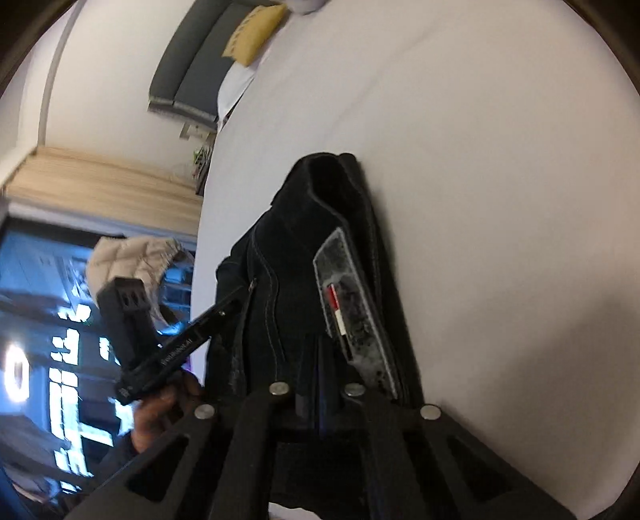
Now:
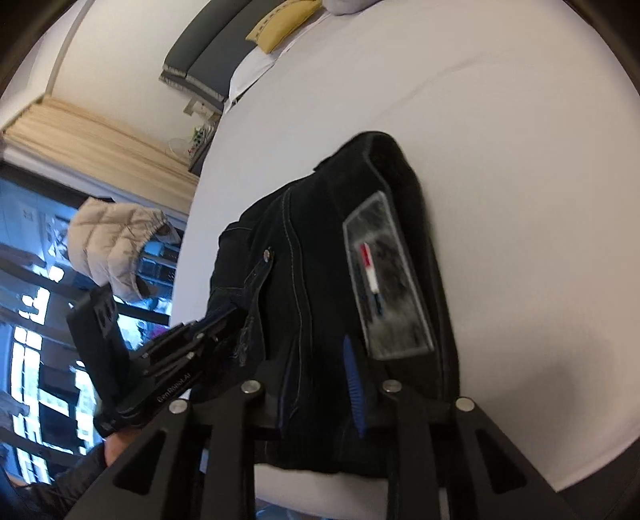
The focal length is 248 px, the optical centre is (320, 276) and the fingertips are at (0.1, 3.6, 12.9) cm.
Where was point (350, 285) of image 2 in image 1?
[324, 326]
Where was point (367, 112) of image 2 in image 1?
[330, 115]
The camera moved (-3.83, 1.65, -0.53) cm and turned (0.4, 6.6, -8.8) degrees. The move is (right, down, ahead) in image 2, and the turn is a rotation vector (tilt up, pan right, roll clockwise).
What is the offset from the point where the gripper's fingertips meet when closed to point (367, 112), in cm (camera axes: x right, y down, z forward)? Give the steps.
In image 1: (330, 115)
Lens distortion: too large to triangulate
Depth by eye ~ 20.9 cm
Right of the camera ~ 4.8 cm
Down from the camera ~ -16.9 cm
From the fingertips = (right, down, depth) - fingertips = (4.8, -16.9, 20.9) - (0.1, 3.6, 12.9) = (4.7, -20.5, 8.0) cm
If I closed now, would that point be between the fingertips? no
